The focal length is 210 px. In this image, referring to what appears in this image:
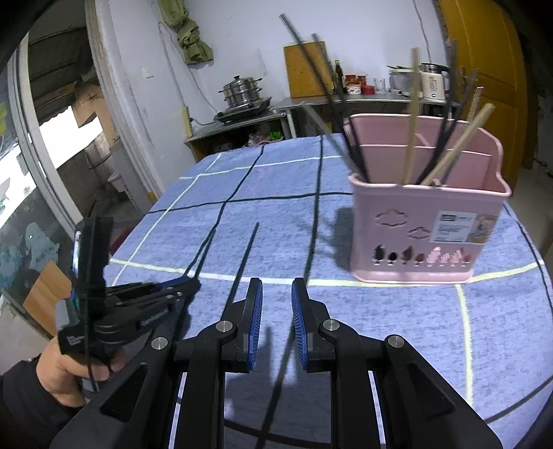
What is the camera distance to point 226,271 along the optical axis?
255mm

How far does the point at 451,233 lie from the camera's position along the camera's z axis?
0.424 feet

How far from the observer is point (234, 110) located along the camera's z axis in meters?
1.167

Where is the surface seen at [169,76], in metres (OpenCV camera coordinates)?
(-0.729, -1.082, 1.044)

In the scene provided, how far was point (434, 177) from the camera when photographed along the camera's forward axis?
108 millimetres

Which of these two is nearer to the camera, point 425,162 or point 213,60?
point 425,162

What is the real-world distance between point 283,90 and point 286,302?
5.327 ft

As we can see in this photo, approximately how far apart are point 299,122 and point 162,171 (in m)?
0.972

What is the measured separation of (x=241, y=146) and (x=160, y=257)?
4.147ft

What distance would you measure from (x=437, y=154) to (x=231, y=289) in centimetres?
24.6

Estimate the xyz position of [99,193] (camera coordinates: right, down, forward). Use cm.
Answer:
(-295.6, -66.0, 263.0)

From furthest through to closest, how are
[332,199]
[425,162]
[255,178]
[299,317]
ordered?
[255,178]
[332,199]
[425,162]
[299,317]

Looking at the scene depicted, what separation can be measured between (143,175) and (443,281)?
1551 millimetres

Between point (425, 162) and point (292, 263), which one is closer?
point (425, 162)

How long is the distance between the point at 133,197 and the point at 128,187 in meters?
0.127

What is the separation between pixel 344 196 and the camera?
0.995ft

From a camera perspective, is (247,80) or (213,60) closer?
(247,80)

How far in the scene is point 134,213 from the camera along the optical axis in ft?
7.012

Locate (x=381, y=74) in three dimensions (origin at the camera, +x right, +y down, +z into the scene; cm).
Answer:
(75.8, -112.3, 105.1)

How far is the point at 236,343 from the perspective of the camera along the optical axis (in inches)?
2.79

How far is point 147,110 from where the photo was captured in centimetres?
95.9

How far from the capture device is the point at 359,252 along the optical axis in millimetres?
185

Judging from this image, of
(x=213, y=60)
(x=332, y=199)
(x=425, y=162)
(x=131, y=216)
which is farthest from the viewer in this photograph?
(x=131, y=216)
